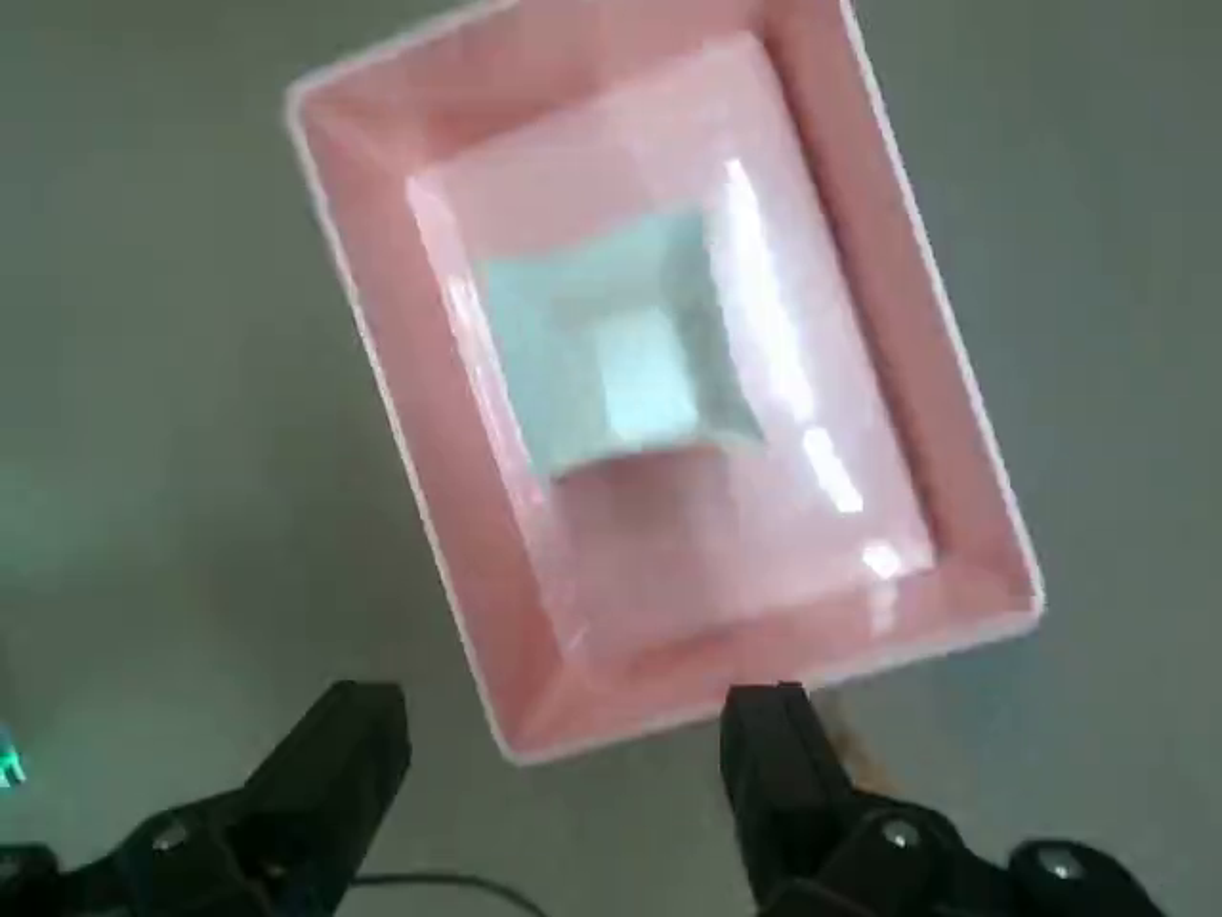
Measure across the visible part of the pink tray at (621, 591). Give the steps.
True size ≈ 23.7 cm
Opposite edges: (396, 437), (930, 258)
Size in pixels = sqrt((930 - 396)^2 + (437 - 258)^2) = 563 px
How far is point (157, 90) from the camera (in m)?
0.442
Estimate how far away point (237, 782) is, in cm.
45.8
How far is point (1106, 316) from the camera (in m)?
0.376
